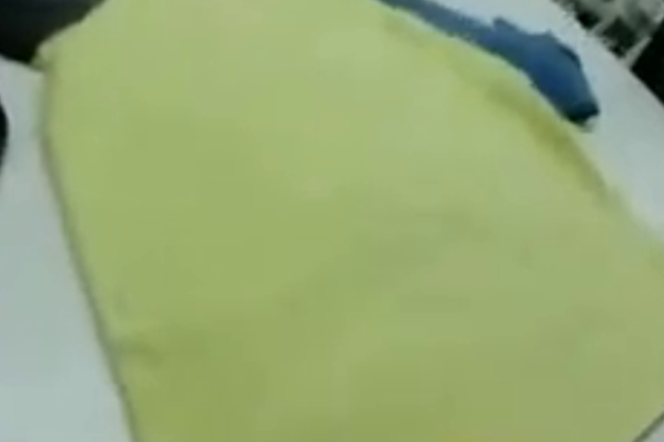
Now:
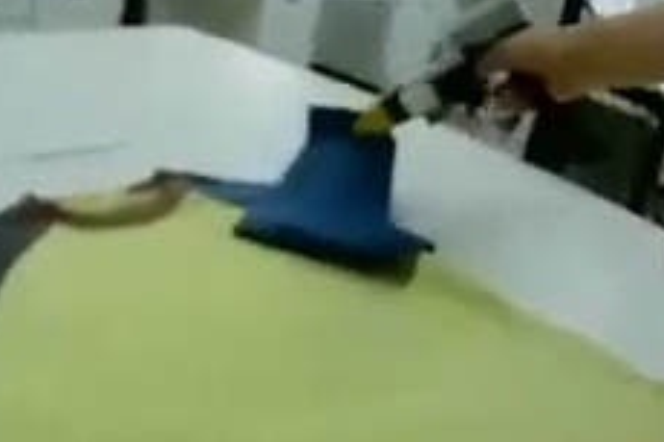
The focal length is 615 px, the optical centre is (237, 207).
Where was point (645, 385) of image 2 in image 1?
out of view
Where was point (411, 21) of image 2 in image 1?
out of view
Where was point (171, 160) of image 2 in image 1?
out of view
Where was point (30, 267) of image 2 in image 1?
out of view
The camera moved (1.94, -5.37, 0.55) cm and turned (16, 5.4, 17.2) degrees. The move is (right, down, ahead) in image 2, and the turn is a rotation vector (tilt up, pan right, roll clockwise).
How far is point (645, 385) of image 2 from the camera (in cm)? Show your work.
Match in image 1: out of view, so can't triangulate
Depth by eye ≈ 32.2 cm
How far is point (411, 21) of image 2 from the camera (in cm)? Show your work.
Match in image 1: out of view, so can't triangulate
Depth by eye ≈ 419.7 cm
